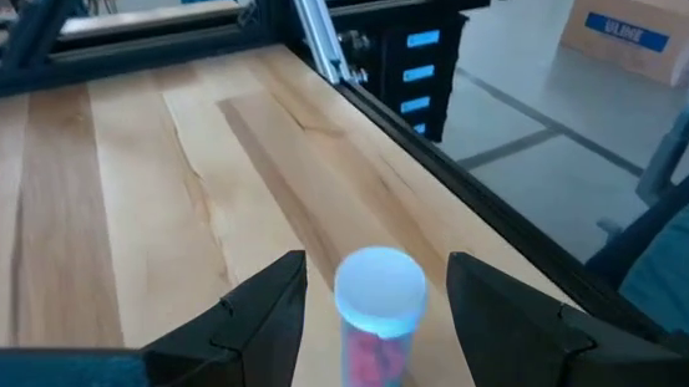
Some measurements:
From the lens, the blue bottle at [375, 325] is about 109 millimeters away.
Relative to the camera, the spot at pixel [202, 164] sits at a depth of 261 millimeters.
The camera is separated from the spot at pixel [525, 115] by 2075 millimeters.
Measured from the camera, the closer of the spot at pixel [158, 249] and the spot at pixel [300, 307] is the spot at pixel [300, 307].
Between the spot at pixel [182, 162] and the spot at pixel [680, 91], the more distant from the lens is the spot at pixel [680, 91].
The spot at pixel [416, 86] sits 525 millimeters from the camera.
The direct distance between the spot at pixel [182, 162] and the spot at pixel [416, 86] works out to 349 millimeters.
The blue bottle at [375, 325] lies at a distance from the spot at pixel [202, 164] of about 190 millimeters.
